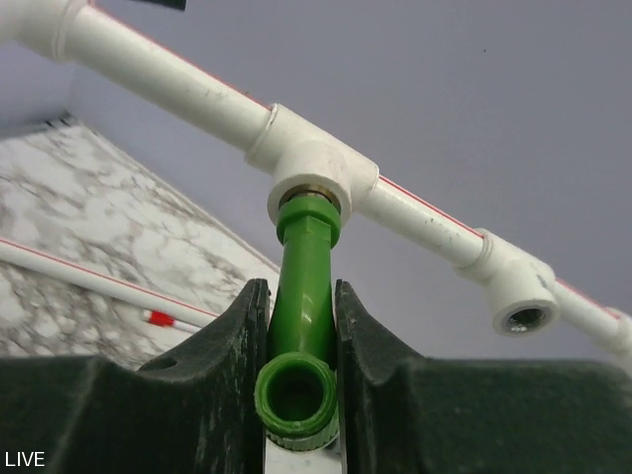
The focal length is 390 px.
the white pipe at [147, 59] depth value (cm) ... 16.4
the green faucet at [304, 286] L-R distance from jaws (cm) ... 0.1 to the right
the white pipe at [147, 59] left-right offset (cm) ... 6.7 to the left
